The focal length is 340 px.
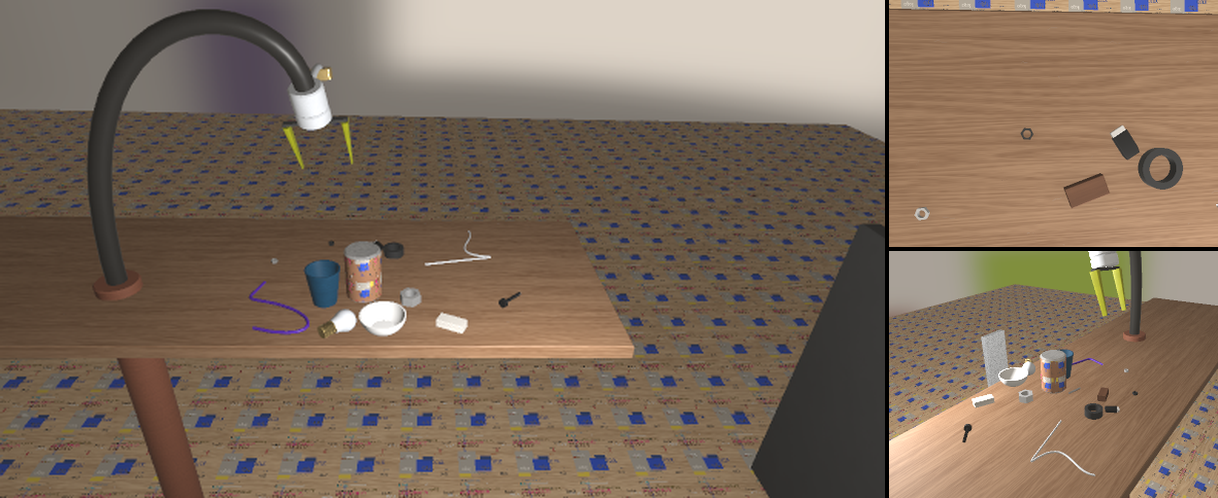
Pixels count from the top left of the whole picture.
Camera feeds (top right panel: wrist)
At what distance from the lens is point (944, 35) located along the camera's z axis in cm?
39.5

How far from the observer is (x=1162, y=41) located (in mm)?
408

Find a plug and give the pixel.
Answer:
(1124, 142)

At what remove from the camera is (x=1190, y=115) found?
0.405 m

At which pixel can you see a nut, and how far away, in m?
(1029, 130), 0.392 m

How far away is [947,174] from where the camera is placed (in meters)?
0.387

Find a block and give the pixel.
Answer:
(1086, 190)

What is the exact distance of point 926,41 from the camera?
1.291 ft

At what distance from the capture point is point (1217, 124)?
406mm

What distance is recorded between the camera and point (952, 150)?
38.9 cm

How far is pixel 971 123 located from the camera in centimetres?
39.1
